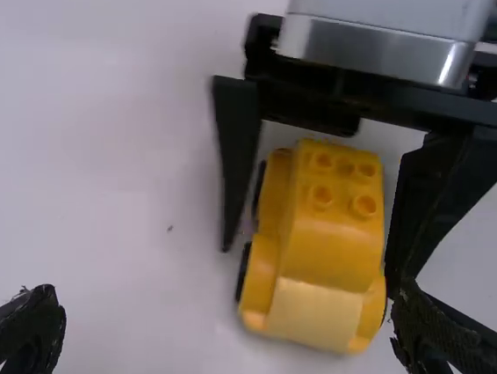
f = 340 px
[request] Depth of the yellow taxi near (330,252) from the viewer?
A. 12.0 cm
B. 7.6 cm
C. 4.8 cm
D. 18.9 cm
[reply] A
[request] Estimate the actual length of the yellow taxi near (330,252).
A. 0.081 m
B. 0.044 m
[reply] A
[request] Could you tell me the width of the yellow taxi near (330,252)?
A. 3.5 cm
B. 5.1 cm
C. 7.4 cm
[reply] B
